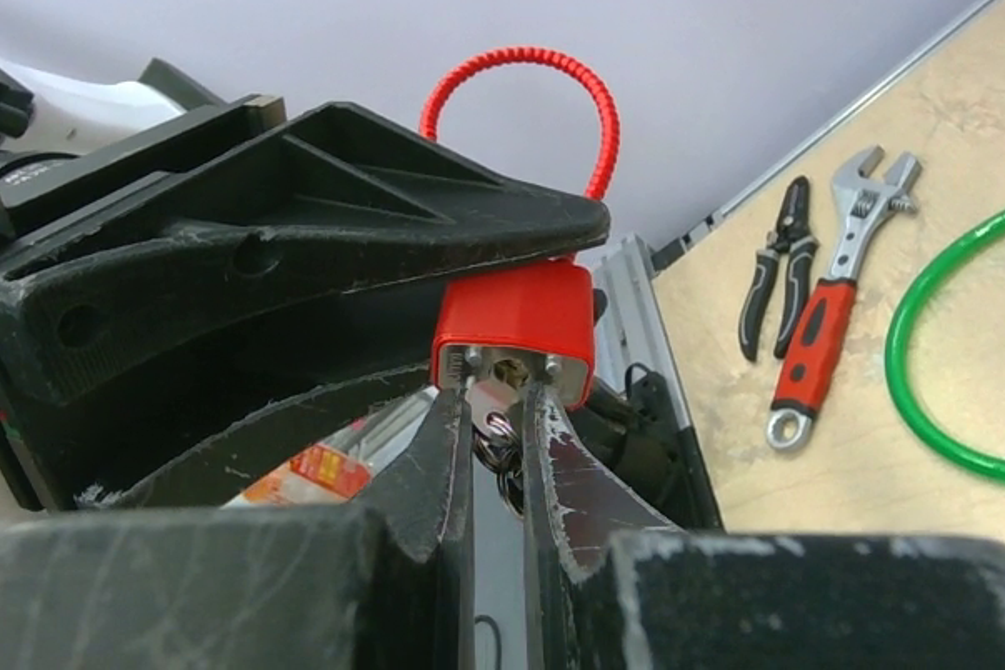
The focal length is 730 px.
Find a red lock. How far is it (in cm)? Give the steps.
Location: (517, 312)
Endpoints: (441, 314), (594, 338)
Size in pixels = √((594 - 441)² + (338 - 314)²) = 155 px
Physical size ≈ 3.3 cm
Depth = focal length · physical size / size in pixels = 730 · 3.3 / 155 = 15.5 cm
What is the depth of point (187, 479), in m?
0.146
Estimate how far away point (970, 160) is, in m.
0.508
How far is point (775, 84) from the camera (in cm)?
67.8
